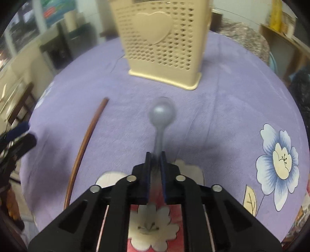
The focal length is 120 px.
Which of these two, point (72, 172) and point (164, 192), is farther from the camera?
point (72, 172)

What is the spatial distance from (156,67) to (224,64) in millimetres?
172

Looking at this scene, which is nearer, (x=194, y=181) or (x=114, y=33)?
(x=194, y=181)

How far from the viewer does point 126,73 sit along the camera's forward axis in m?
0.21

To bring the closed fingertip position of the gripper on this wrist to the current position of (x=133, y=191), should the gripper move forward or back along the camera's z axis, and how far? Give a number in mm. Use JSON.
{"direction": "back", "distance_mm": 59}

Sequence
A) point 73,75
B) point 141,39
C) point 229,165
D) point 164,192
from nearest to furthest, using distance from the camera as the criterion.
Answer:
1. point 164,192
2. point 229,165
3. point 141,39
4. point 73,75

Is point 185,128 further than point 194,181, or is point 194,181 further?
point 185,128

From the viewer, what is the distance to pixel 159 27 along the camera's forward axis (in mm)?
110

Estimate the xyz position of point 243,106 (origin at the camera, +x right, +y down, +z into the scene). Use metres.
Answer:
(0.145, -0.031, 0.154)

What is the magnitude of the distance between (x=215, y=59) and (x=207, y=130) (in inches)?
7.99

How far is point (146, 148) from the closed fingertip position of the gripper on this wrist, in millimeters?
15

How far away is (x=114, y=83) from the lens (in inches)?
7.93

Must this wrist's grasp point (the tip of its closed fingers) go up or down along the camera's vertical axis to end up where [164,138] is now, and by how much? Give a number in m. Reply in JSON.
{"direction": "up", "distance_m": 0.021}

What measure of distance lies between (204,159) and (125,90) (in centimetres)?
15.5

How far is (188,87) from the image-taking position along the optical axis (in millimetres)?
176

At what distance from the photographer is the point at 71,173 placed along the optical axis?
12.0 cm

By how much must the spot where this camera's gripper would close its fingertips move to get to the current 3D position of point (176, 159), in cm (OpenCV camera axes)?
(2.2, 0.1, -0.5)

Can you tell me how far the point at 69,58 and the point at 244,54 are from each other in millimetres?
1042

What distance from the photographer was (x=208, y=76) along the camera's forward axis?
19.4 centimetres

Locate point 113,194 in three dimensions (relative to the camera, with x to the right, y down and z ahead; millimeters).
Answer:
(-26, 43, 62)

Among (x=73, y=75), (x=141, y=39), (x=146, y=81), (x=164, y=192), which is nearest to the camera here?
(x=164, y=192)

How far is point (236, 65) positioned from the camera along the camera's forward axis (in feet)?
0.71

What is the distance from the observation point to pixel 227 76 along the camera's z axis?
0.19 meters

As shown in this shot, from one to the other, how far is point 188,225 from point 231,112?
6.36 inches

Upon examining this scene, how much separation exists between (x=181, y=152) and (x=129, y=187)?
7.5 centimetres

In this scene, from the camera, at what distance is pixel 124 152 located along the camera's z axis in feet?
0.44

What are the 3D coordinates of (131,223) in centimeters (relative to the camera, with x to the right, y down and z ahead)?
(-2.5, 10.1, 9.1)
